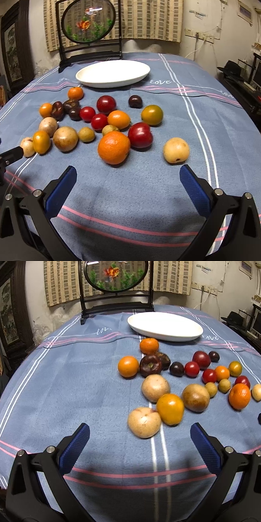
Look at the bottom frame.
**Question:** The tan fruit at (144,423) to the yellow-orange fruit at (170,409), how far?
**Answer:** roughly 1.4 in

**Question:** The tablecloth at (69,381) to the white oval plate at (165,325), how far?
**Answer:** roughly 14.7 in

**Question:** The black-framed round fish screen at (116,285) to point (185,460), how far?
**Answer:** roughly 26.2 in

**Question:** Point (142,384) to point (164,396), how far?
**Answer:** roughly 1.7 in

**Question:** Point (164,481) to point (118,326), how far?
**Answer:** roughly 17.7 in

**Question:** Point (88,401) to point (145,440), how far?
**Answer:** roughly 4.2 in

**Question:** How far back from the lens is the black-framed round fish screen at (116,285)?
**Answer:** roughly 16.5 in

